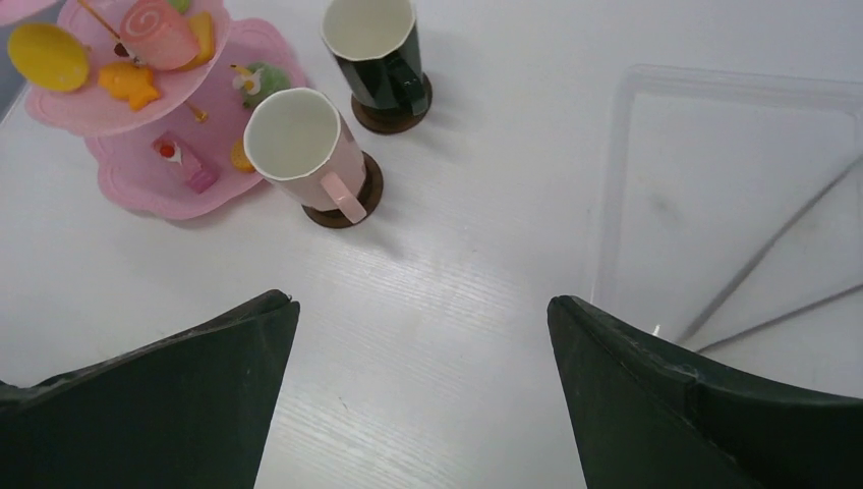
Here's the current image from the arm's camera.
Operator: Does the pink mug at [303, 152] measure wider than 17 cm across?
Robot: No
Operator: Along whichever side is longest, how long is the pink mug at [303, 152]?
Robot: Around 10.8 cm, longest side.
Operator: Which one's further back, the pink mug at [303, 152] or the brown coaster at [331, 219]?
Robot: Looks like the brown coaster.
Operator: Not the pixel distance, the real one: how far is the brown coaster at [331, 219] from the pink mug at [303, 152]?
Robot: That's roughly 9.8 cm.
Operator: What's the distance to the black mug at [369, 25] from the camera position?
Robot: That's 37.1 cm.
